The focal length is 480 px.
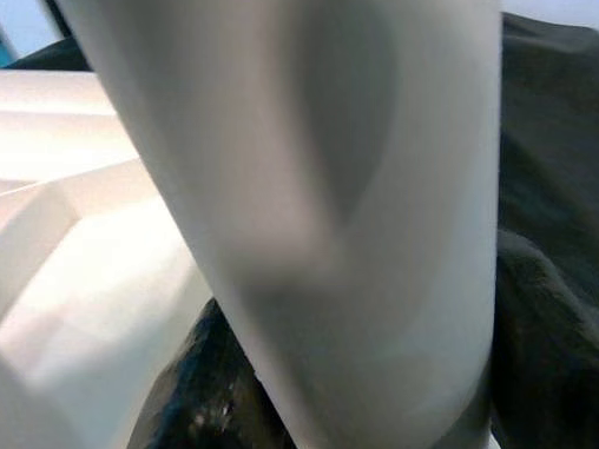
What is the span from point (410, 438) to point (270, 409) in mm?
19

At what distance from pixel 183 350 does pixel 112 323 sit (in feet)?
0.614

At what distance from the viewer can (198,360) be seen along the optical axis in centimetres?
6.2

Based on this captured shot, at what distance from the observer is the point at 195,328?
6.8 centimetres

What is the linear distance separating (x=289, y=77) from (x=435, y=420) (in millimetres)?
45

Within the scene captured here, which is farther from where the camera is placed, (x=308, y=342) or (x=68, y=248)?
(x=68, y=248)

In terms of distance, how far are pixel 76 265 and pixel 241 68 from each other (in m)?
0.241

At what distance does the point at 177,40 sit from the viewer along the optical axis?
47mm

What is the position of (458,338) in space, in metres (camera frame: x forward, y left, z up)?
(0.056, -0.019, -0.014)

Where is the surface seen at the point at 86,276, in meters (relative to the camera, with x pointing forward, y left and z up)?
(0.254, 0.109, -0.026)

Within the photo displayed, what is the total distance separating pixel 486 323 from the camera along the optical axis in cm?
6.0

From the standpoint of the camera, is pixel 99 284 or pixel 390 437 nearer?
pixel 390 437

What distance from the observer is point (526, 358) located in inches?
2.33

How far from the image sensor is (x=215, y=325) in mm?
66

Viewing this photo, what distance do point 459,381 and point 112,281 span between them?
22.4cm

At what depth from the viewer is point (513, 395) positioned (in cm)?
6.2

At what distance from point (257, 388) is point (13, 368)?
20.3 cm

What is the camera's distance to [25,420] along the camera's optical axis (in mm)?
204

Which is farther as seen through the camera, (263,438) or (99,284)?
(99,284)

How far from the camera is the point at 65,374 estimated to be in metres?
0.218

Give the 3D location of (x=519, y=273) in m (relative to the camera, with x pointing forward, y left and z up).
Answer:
(0.064, -0.030, -0.007)
